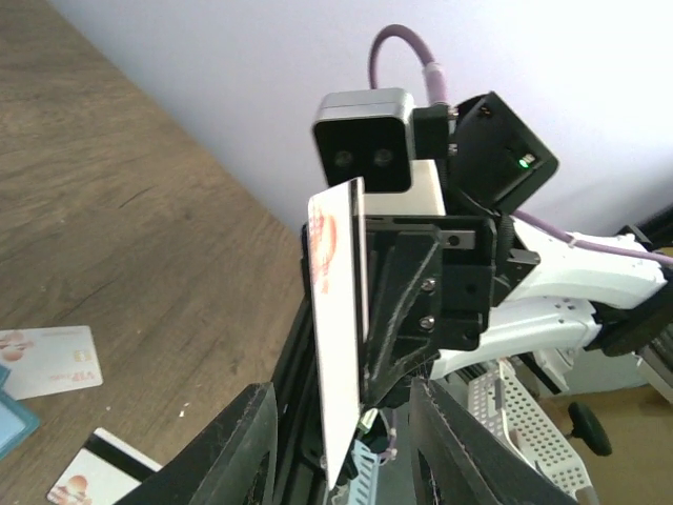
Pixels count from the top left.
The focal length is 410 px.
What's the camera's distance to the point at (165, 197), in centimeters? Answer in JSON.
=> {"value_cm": 52.3}
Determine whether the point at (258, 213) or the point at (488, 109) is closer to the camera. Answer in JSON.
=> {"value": "point at (488, 109)"}
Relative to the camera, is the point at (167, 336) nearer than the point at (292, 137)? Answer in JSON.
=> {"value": true}
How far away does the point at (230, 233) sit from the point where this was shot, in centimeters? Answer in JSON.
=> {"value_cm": 57.7}
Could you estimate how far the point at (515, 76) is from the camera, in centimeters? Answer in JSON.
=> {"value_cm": 58.2}
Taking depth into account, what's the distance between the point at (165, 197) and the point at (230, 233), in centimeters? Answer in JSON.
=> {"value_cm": 9.8}
